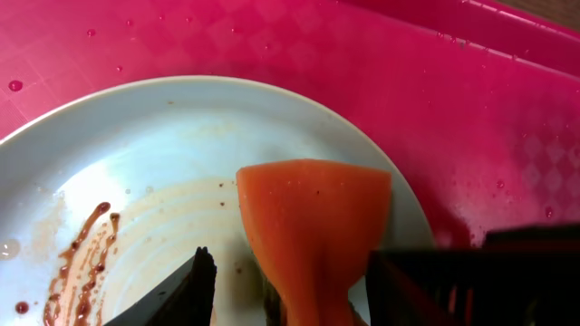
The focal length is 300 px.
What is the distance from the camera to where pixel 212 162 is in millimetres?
121

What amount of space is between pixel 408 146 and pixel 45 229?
15.7 centimetres

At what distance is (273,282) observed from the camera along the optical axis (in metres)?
0.092

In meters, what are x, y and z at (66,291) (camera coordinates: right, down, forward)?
(-0.082, 0.047, 0.107)

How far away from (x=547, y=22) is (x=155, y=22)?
195 millimetres

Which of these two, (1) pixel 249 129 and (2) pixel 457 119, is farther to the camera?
(2) pixel 457 119

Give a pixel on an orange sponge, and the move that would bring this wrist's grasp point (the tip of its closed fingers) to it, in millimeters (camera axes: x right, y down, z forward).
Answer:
(312, 217), offset (8, -16, 2)

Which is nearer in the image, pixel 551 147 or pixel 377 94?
pixel 377 94

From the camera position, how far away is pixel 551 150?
0.563 feet

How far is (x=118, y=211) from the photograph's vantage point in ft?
0.368

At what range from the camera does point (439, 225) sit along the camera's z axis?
0.150m

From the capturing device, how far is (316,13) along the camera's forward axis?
0.139 m

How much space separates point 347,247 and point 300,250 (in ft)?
0.057

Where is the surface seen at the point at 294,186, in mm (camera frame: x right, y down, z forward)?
(1, 7, 97)

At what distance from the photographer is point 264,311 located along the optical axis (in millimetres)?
124

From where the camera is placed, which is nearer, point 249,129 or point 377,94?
point 249,129

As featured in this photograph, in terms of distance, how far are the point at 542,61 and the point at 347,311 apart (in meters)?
0.184

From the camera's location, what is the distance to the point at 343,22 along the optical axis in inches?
5.59
